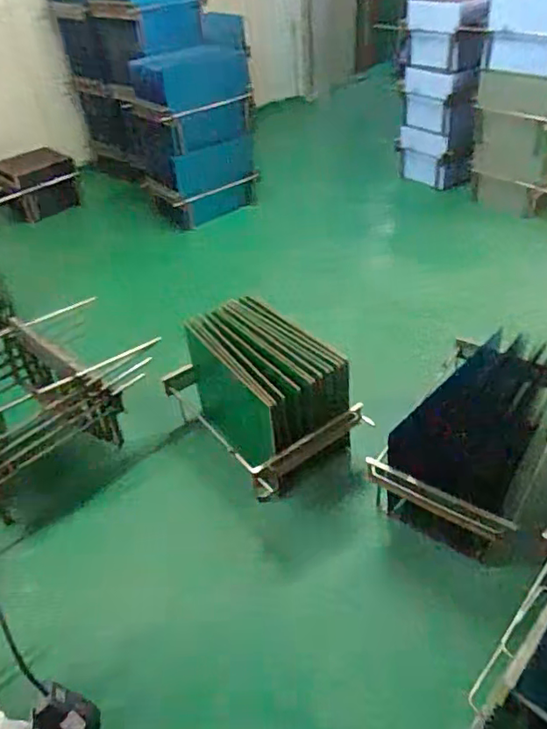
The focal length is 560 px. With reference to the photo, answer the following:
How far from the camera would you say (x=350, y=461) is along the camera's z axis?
1.92 meters

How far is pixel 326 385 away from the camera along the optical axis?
178.3cm

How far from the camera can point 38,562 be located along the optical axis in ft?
5.58

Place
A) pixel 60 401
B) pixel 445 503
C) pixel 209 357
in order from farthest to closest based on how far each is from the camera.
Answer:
pixel 209 357 → pixel 60 401 → pixel 445 503

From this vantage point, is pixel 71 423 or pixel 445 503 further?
pixel 71 423

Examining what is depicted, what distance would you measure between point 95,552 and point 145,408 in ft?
1.65

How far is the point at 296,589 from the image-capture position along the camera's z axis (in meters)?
1.67

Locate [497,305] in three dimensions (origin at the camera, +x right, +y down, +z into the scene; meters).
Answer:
(1.023, -0.270, 2.573)

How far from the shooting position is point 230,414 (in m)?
1.94

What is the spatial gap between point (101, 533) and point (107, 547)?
0.177 ft

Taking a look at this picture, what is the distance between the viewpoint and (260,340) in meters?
1.87

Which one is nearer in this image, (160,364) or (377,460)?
(377,460)

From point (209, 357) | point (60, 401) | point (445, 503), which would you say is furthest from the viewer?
point (209, 357)

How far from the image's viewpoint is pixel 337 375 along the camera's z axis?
178.1 cm

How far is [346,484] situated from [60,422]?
0.95 m

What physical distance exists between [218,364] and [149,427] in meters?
0.34

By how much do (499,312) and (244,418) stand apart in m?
1.35

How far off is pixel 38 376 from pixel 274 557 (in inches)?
39.85

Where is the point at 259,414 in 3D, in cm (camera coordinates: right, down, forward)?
(-4.9, 16.7, 190.2)

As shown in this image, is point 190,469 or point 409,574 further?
point 190,469

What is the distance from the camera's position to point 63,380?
5.670 ft

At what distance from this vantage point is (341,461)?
193.4 cm

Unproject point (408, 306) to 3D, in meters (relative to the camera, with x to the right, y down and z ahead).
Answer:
(0.657, -0.283, 2.732)
